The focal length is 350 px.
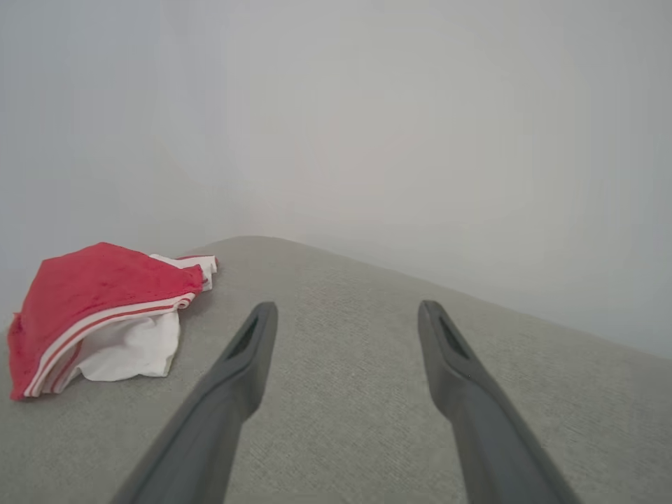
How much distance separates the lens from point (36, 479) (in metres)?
0.236

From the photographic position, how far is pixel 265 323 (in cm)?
9.4

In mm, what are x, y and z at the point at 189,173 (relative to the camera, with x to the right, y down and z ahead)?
(-413, -220, 968)

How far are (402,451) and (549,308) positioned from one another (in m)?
0.364

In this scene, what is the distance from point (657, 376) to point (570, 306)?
19.3 cm

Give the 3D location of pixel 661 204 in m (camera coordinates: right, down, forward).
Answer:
(0.351, -0.051, 0.360)

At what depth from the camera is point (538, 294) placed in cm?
48.2

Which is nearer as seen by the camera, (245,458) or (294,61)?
(245,458)

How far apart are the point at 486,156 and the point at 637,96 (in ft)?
0.536

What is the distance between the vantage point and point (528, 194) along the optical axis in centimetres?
44.1

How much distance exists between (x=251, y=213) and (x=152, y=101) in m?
0.381

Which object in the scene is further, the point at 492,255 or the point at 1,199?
the point at 1,199

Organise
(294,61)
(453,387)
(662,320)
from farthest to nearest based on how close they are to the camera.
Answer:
(294,61) > (662,320) > (453,387)

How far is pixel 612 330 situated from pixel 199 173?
0.935m

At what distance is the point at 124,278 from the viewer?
354 mm

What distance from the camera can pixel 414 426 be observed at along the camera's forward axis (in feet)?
0.791

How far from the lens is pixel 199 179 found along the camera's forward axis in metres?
0.944

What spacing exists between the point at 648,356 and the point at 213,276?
0.480 m

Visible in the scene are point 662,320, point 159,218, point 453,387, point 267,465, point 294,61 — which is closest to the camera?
point 453,387

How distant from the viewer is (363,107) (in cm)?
54.1

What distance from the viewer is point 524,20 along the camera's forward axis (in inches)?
14.72

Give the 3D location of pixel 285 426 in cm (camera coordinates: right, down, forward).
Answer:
(-3.6, 12.6, 24.9)

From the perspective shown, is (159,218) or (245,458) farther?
(159,218)
